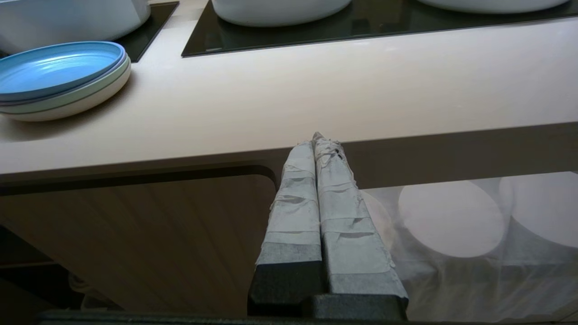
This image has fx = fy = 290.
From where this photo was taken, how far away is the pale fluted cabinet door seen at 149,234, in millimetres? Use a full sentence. Measured from the camera, the pale fluted cabinet door seen at 149,234 is 425 mm away.
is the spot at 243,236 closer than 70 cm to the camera Yes.
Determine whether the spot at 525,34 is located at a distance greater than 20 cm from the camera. Yes.
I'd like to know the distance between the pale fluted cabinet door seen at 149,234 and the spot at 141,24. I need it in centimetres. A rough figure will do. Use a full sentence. The actual distance between the pale fluted cabinet door seen at 149,234 and the spot at 141,24 is close to 47 cm.
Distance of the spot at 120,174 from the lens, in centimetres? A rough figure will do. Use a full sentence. Measured from the camera, the spot at 120,174 is 34 cm away.
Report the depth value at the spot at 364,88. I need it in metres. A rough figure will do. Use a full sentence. The spot at 364,88 appears at a camera distance of 0.39 m.
